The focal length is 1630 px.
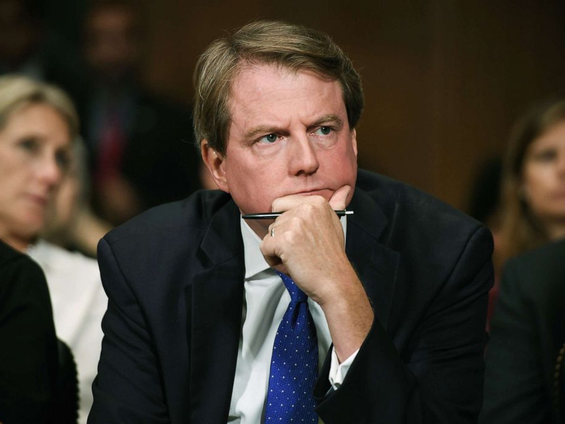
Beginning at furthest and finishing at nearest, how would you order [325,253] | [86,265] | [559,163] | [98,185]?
[98,185]
[559,163]
[86,265]
[325,253]

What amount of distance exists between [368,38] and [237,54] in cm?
636

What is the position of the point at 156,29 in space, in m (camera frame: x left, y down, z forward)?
(0.77, -1.12, 9.97)

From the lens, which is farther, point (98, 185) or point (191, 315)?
point (98, 185)

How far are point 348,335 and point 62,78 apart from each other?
661 cm

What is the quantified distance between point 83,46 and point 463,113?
7.69ft

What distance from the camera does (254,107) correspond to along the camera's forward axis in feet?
11.8

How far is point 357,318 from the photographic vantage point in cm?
328

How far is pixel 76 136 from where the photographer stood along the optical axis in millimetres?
6696

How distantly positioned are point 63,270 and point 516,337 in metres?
1.75

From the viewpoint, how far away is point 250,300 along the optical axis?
3.90m

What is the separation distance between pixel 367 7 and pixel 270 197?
6508 mm

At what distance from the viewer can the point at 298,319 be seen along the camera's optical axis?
3.72 meters

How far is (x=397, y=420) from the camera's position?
10.5 ft

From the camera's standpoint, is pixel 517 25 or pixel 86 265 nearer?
pixel 86 265

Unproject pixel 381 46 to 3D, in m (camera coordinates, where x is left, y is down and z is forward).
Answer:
(-0.61, -1.02, 10.06)

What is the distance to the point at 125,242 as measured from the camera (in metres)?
3.86

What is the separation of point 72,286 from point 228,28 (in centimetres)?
467

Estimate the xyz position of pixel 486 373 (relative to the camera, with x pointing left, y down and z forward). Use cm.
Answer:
(-56, 45, 451)

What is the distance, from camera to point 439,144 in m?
9.96

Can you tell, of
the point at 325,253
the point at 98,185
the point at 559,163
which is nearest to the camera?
the point at 325,253

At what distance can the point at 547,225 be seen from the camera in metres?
7.58

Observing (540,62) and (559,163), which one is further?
(540,62)
